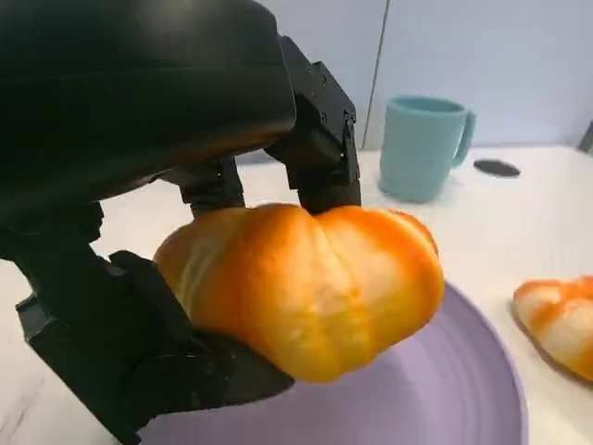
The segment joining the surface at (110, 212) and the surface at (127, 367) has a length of 12.5 inches.
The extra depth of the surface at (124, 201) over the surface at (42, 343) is 12.1 inches.
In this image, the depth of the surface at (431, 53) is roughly 18.6 inches.
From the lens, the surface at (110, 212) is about 14.2 inches away.
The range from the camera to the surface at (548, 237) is 14.4 inches.
